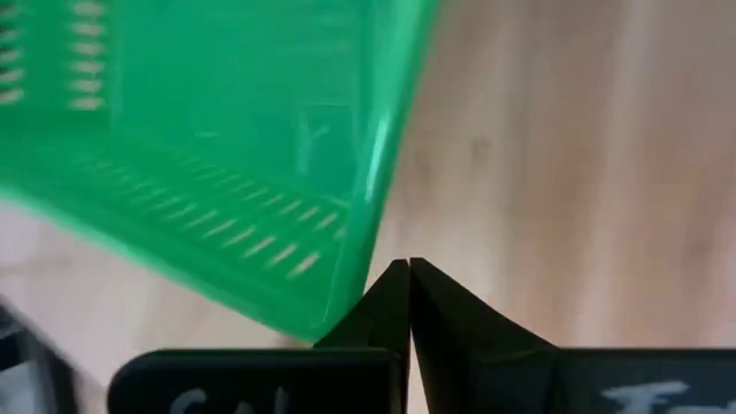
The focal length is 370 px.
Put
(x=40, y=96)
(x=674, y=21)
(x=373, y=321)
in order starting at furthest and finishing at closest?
(x=40, y=96) → (x=674, y=21) → (x=373, y=321)

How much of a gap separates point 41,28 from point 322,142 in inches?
5.89

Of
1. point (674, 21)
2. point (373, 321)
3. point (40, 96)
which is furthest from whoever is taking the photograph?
point (40, 96)

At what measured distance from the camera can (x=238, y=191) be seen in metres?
0.172

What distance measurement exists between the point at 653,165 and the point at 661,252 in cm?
3.3

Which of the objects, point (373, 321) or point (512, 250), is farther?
point (512, 250)

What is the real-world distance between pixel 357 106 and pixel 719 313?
0.529 ft

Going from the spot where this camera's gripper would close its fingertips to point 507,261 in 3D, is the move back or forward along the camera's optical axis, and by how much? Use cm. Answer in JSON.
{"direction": "forward", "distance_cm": 4.9}

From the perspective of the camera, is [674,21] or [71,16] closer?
[674,21]

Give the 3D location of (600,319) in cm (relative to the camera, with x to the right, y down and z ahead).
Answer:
(9.3, 4.4, 15.0)

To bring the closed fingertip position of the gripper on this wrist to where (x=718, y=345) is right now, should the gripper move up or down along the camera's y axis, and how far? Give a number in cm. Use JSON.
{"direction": "down", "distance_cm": 3.1}

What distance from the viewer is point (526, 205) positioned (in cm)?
15.3

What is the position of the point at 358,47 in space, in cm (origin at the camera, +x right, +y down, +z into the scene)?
(-0.6, -7.0, 16.0)

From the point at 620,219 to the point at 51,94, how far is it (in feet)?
0.879

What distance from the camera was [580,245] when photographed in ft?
0.485

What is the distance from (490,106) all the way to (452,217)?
49mm

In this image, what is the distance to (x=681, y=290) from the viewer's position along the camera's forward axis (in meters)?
0.139

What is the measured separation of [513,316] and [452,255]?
0.121 feet

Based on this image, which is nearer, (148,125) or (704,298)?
(704,298)

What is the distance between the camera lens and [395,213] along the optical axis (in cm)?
17.4

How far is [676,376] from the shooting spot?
3.6 cm

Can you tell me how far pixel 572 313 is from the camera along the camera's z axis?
0.153 metres

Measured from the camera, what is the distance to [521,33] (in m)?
0.145

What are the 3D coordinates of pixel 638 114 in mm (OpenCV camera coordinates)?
(97, -35, 134)

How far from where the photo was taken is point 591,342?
152mm

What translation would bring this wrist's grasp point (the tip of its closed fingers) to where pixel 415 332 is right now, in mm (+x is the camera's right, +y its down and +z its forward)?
(1, 11, -19)

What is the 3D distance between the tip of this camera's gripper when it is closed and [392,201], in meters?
0.068
